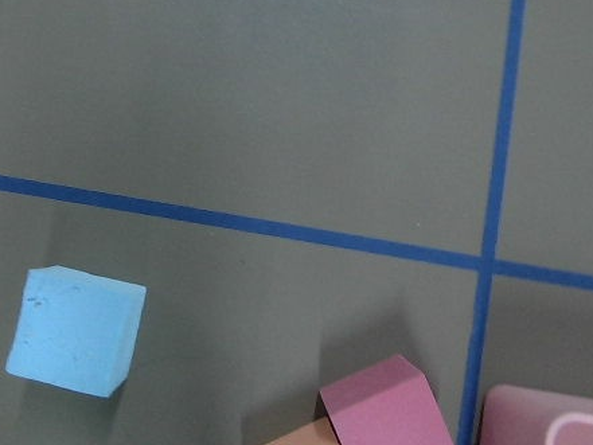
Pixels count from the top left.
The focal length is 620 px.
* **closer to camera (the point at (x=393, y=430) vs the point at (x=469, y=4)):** point at (x=393, y=430)
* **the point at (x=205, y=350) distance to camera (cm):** 41.9
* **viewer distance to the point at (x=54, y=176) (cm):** 41.1
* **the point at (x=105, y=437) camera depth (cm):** 41.2
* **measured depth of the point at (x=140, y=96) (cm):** 41.7
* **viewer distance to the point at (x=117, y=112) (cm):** 41.5
